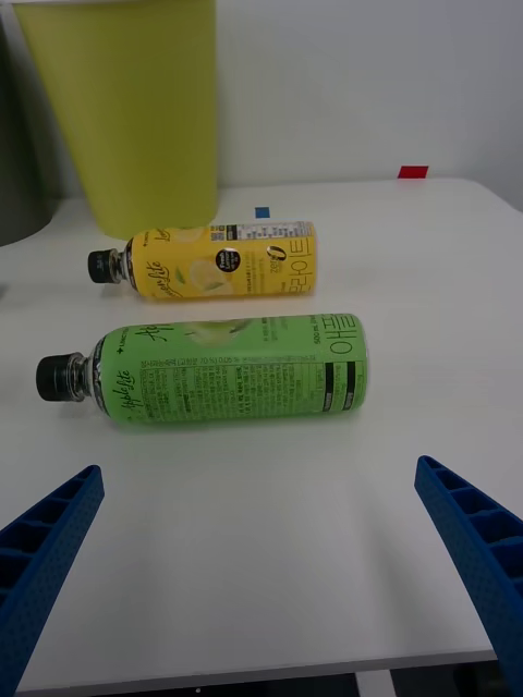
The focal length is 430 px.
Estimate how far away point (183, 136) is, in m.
0.45
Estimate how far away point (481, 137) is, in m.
0.62
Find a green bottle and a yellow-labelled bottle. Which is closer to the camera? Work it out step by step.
Green bottle: at (309, 364), depth ~ 24.9 cm
Yellow-labelled bottle: at (251, 257), depth ~ 36.6 cm
Compare the depths: 24.9 < 36.6
Closer to the camera: green bottle
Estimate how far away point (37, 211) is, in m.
0.54
